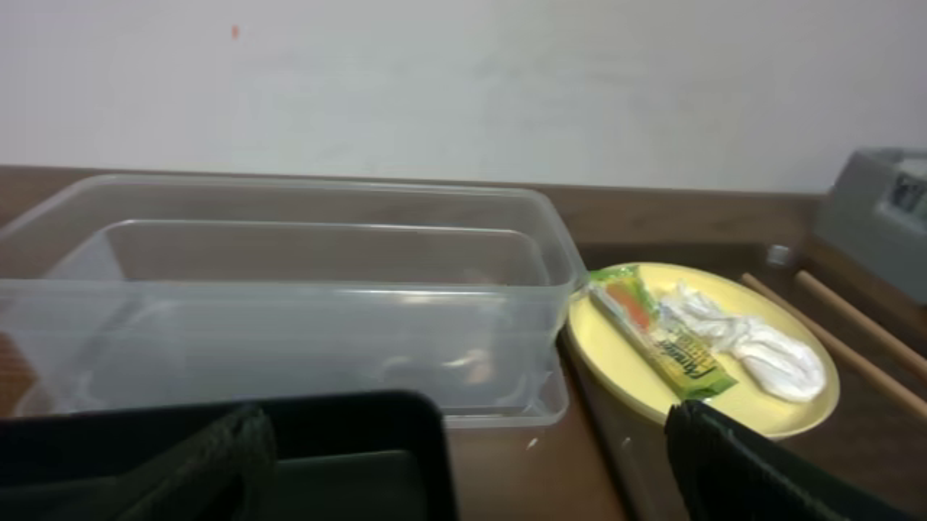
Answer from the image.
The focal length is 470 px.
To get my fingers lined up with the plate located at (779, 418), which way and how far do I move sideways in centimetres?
I'd say 20 centimetres to the right.
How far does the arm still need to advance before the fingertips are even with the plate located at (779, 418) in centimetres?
Close to 16 centimetres.
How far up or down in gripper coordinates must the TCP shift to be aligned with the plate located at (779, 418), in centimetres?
It's 15 centimetres down.
